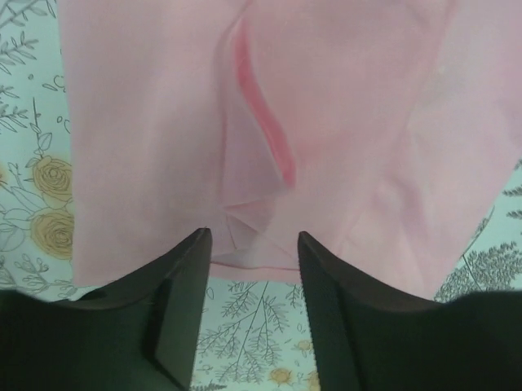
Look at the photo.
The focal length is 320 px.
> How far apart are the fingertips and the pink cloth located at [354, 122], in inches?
Estimated at 3.3 in.
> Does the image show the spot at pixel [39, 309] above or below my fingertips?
The spot at pixel [39, 309] appears below the fingertips in the image.
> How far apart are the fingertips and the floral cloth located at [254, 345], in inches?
Estimated at 5.8 in.
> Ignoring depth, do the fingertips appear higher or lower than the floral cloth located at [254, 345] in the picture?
In the picture, the fingertips appear higher than the floral cloth located at [254, 345].
